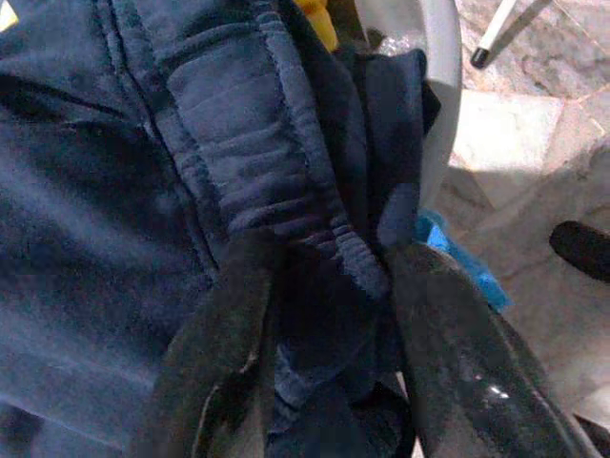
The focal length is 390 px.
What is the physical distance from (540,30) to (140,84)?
842mm

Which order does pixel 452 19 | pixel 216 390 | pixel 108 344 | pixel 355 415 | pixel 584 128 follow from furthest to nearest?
pixel 584 128 > pixel 452 19 > pixel 355 415 > pixel 108 344 > pixel 216 390

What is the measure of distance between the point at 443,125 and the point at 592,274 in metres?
0.610

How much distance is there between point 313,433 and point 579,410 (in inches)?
26.04

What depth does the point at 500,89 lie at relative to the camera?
2.348 ft

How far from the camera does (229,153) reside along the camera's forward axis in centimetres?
10.6

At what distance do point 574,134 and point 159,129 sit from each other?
29.86 inches

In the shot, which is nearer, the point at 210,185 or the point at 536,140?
the point at 210,185

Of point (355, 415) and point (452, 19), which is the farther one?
point (452, 19)

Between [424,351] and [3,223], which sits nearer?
[424,351]

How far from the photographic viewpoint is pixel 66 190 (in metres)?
0.099

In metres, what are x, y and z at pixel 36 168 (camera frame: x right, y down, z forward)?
(-0.070, -0.016, 0.099)

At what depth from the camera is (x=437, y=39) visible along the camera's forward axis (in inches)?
6.48

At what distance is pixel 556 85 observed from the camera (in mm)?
689

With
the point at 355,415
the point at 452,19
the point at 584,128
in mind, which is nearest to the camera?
the point at 355,415

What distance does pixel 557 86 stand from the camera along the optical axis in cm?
68.8

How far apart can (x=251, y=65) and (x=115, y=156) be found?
46mm

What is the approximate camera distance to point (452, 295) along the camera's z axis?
0.068 m

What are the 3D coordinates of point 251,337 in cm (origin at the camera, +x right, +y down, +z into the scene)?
(-0.9, 1.7, 6.3)

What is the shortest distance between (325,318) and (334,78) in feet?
0.246

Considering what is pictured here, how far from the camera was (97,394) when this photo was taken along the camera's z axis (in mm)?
99

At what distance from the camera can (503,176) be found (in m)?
0.684

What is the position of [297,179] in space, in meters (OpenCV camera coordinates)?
(-0.003, -0.014, 0.103)
